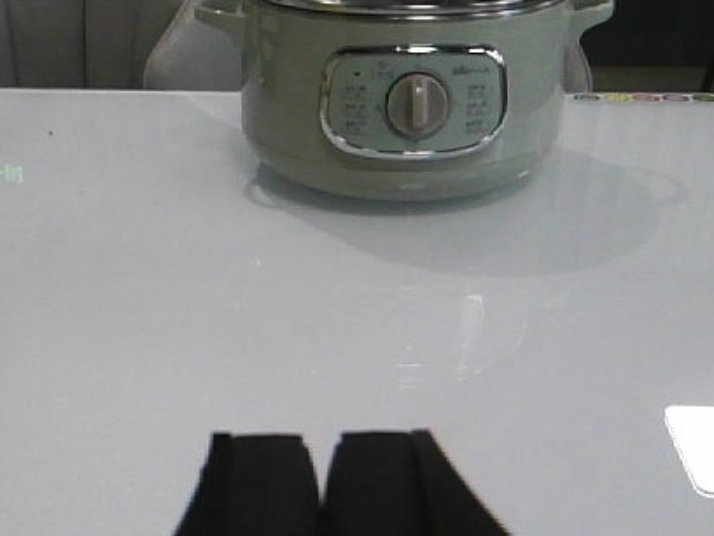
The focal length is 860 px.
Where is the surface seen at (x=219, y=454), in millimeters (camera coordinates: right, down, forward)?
(-17, 23, 108)

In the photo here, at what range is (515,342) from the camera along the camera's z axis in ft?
1.521

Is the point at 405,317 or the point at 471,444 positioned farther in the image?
the point at 405,317

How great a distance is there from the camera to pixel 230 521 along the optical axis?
94 millimetres

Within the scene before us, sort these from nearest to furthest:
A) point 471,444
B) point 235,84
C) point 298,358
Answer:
point 471,444 → point 298,358 → point 235,84

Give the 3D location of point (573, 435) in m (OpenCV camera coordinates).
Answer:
(0.097, 0.075, 0.395)

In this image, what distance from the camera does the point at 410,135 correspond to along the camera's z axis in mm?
554

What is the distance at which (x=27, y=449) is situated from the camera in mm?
381

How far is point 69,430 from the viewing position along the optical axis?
1.294 ft

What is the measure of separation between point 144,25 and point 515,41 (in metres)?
0.986

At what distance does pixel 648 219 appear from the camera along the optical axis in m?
0.609

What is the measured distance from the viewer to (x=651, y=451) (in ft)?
1.273

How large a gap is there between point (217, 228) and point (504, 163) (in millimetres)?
201

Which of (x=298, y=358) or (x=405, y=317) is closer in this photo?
(x=298, y=358)

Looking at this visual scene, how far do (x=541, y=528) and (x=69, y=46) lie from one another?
54.89 inches

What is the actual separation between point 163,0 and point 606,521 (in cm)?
121.6

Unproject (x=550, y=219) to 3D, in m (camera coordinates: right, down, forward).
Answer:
(0.134, -0.034, 0.609)

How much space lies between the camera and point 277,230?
58.5 cm

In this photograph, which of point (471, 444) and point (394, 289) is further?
point (394, 289)

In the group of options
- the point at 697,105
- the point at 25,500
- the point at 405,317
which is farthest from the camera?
the point at 697,105

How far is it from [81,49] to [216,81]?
2.235 feet

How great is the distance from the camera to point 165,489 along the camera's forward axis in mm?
361

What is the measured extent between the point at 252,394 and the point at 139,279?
0.143m
